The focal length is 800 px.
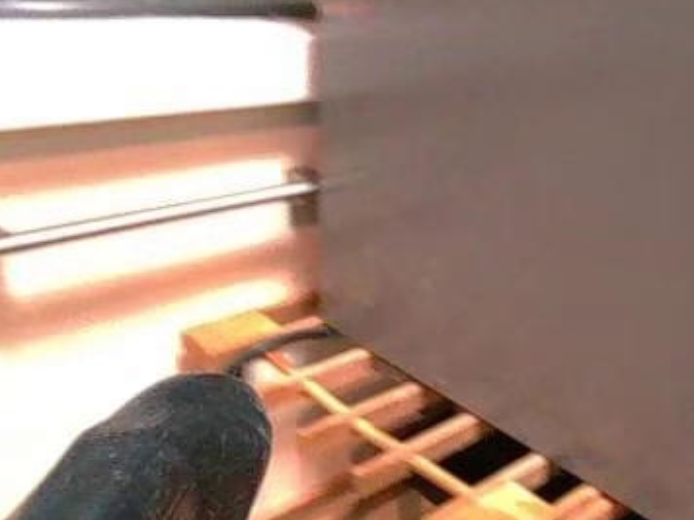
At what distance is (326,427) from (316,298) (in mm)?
122

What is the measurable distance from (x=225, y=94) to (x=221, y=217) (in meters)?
0.07

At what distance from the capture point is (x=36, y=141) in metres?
0.38

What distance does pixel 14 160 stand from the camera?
0.38 m

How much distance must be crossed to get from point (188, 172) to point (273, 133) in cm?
5.4

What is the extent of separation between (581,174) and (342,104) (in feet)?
0.51

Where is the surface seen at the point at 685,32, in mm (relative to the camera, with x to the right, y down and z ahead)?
(116, -79, 267)

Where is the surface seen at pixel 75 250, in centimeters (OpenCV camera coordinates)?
(-13.2, -0.4, 40.9)

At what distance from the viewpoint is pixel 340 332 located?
0.48 m

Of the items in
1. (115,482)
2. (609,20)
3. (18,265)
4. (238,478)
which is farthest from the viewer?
(18,265)

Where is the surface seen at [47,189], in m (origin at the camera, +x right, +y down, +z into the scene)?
(-0.137, -0.031, 0.390)

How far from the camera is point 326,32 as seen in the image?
426mm

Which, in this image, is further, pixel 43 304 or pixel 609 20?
pixel 43 304

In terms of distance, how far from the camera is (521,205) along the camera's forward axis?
34.5cm

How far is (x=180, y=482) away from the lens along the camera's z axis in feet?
0.24

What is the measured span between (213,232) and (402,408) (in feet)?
0.47

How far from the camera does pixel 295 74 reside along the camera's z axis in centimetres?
44.1

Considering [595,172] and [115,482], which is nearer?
[115,482]

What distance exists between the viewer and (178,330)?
468 mm

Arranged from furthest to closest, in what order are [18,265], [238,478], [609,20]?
[18,265] → [609,20] → [238,478]

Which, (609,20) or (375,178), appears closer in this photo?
(609,20)

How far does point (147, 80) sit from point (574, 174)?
0.20m

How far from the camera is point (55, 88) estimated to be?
0.37 m
